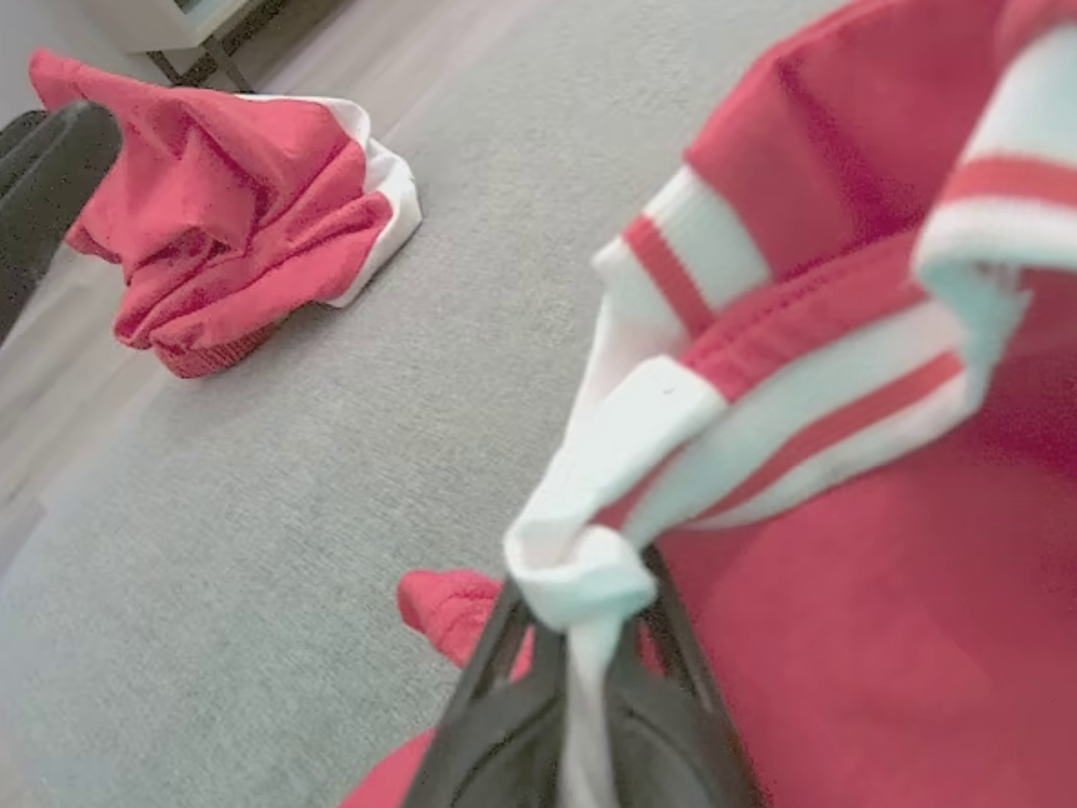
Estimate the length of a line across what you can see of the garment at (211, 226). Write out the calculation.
True span ~ 11.8 cm
Edge pixels: (187, 374), (233, 94)
Apparent span = sqrt((233 - 187)**2 + (374 - 94)**2) = 284 px
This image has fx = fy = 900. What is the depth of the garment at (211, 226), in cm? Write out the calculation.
Distance from the camera = focal length * true span / apparent span = 900 * 11.8 / 284 = 37.4 cm
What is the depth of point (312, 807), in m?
0.240
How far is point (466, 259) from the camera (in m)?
0.349
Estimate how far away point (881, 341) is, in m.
0.095
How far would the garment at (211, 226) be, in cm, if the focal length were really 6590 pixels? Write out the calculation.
Distance from the camera = focal length * true span / apparent span = 6590 * 11.8 / 284 = 273.8 cm
